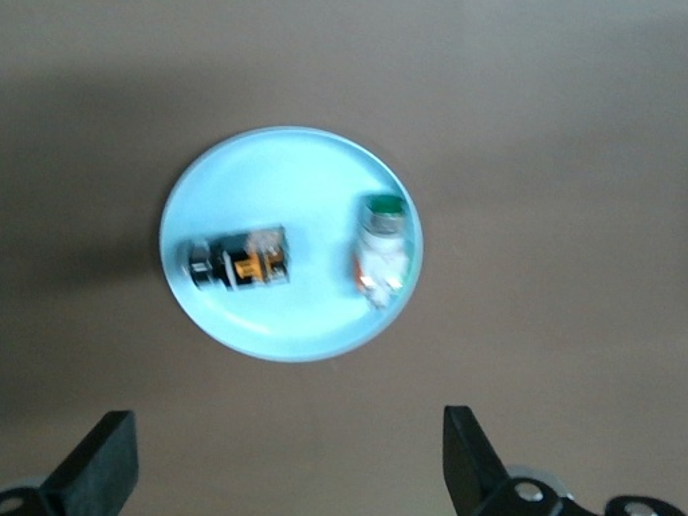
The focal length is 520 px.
Seen from the camera, to align the gripper with the orange switch at pixel (242, 260), should I move the gripper right or left? left
From the wrist camera's view, which side of the orange switch at pixel (242, 260) faces toward the gripper: right or left? right
